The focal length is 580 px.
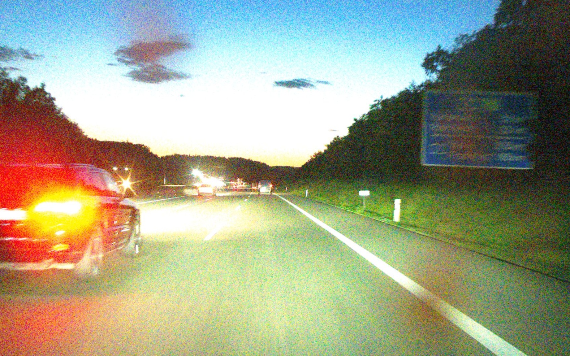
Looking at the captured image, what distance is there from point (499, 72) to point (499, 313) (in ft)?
71.9

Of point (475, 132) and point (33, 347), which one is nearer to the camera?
point (33, 347)

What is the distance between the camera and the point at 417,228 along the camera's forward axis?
21.3 metres

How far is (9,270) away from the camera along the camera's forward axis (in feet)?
18.6

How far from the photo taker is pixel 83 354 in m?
5.12

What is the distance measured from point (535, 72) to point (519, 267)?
1476 centimetres

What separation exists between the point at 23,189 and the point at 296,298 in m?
3.67

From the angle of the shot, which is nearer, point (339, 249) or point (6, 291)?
point (6, 291)

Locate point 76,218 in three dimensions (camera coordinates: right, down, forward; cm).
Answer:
(-288, 53, 801)

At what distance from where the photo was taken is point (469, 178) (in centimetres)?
3107

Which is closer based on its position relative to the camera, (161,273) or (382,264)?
(161,273)

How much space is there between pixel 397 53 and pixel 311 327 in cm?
1986

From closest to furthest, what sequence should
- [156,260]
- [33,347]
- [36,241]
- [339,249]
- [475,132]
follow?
[33,347] < [36,241] < [156,260] < [339,249] < [475,132]

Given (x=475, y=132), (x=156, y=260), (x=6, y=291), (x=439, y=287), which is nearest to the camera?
(x=6, y=291)

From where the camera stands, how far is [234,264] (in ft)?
36.2

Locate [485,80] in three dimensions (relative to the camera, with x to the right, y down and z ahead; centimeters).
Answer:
(945, -439, 2758)

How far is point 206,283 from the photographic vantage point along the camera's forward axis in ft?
29.3

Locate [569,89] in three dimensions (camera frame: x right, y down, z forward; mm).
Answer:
(10714, -3181, 22074)

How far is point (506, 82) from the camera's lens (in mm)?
25072

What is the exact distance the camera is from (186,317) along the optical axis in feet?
21.8

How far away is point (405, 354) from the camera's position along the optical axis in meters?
5.33

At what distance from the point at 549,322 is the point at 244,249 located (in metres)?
7.86

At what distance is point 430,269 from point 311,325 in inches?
201
